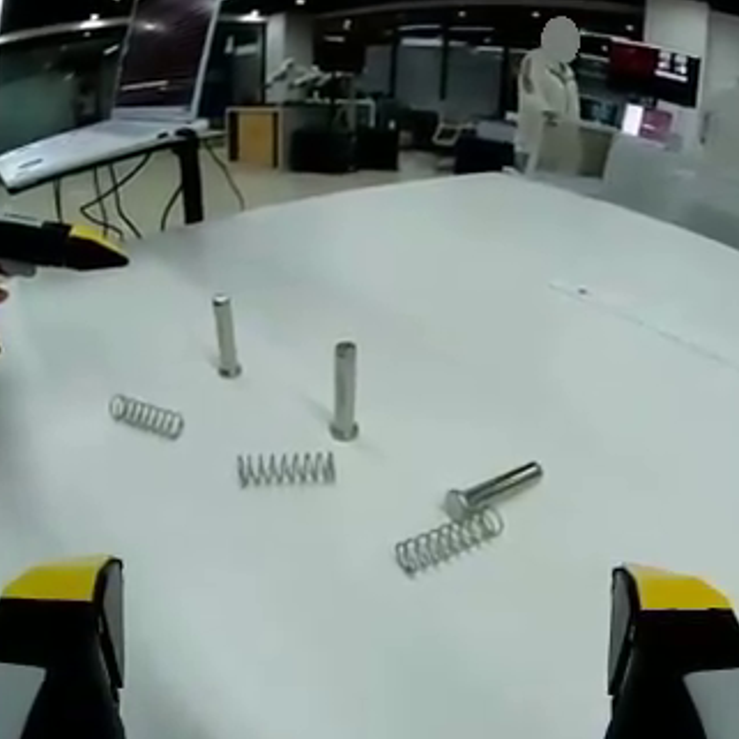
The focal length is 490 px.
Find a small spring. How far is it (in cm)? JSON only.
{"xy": [258, 470], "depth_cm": 25.8}
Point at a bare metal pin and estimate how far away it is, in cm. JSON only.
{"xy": [229, 367], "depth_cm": 33.5}
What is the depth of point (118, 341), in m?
0.38
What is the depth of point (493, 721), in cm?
14.3
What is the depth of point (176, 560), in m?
0.21
